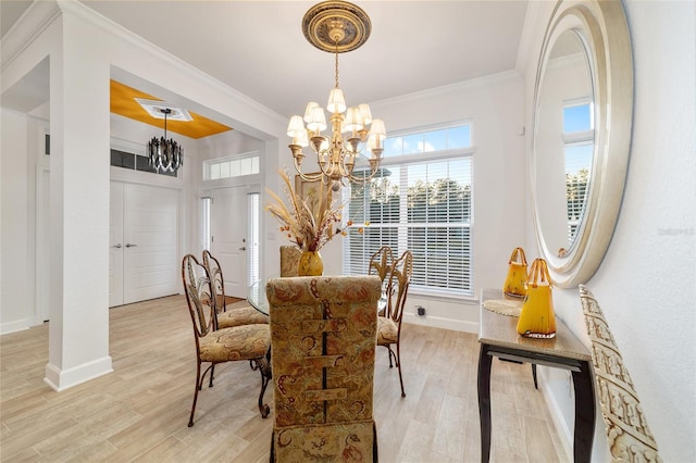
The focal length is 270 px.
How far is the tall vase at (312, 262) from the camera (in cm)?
195.4
